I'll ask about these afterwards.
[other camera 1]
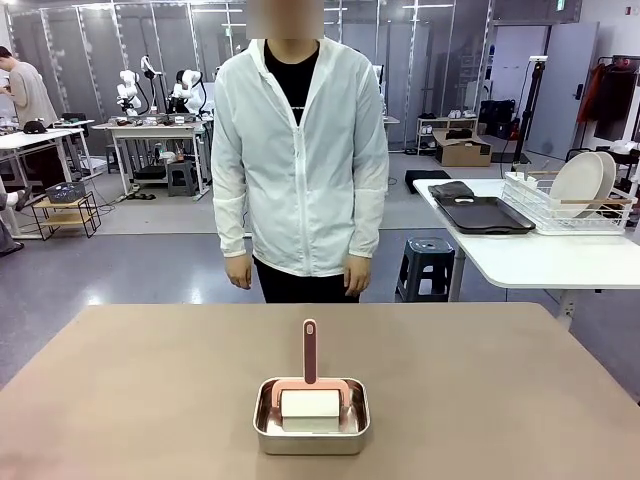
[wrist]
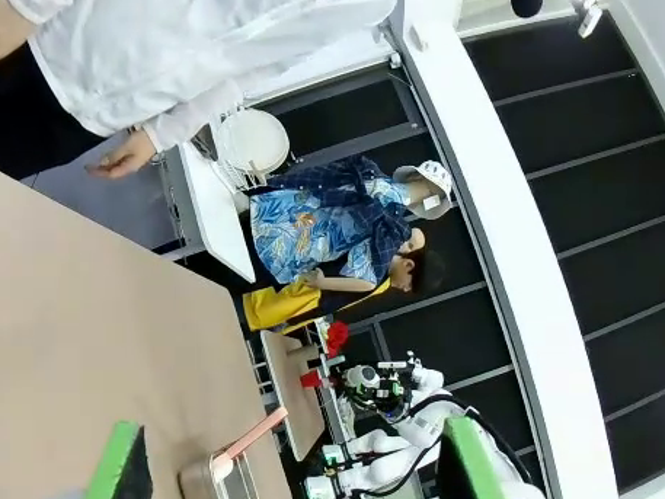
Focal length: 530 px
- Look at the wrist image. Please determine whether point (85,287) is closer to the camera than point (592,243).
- yep
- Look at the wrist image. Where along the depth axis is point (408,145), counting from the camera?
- 508 cm
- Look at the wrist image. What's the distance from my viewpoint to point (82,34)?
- 71 cm
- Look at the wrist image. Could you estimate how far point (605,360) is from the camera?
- 420 cm
